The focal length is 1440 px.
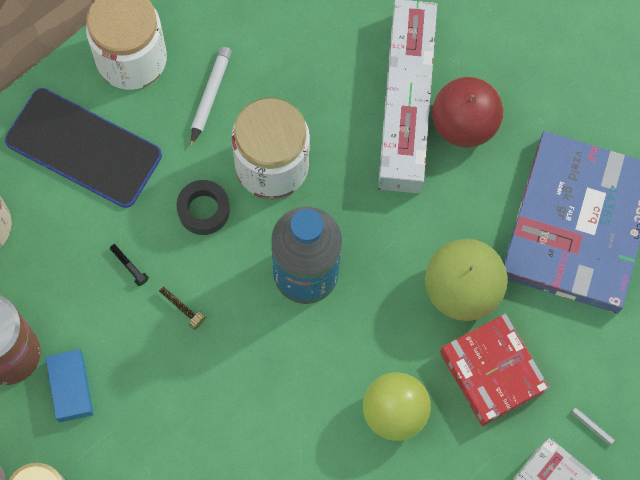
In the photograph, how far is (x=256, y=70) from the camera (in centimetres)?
155.8

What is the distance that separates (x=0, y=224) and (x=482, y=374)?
1.663ft

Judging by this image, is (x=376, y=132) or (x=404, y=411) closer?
(x=404, y=411)

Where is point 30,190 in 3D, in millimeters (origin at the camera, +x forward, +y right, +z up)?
(1514, -304, 52)

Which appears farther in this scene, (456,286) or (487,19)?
(487,19)

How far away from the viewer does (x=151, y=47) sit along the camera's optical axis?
4.845 feet

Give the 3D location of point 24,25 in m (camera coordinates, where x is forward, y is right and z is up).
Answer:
(2.402, -0.492, 0.357)

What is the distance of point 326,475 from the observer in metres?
1.432

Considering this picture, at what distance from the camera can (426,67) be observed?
4.982 ft

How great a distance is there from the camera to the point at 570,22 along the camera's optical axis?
1580mm

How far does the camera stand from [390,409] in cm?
138.7

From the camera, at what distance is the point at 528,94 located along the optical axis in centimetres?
155.5

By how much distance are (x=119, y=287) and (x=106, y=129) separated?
0.172 m

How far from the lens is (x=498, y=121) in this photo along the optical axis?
149.2 centimetres

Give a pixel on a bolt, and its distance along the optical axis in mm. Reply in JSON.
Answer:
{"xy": [184, 309], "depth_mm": 1466}

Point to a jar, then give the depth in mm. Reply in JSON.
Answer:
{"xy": [126, 42], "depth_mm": 1457}

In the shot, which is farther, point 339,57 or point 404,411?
point 339,57

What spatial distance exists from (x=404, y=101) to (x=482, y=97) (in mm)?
83

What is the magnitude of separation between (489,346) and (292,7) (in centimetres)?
43.5
